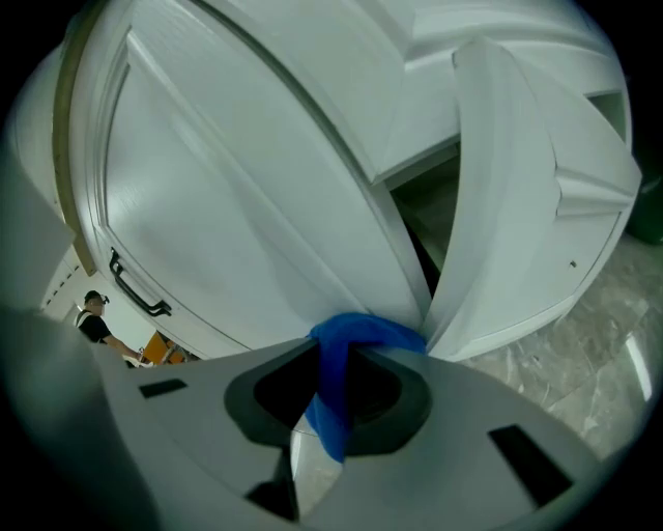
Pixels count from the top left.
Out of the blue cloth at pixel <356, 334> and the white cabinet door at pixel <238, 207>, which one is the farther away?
The blue cloth.
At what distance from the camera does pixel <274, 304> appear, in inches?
5.0 inches.
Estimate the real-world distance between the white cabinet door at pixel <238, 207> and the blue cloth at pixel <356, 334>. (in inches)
4.1 inches.
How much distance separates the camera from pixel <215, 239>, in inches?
3.5 inches.
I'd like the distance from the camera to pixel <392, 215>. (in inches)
2.8 inches.
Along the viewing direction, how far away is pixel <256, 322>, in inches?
6.1 inches.
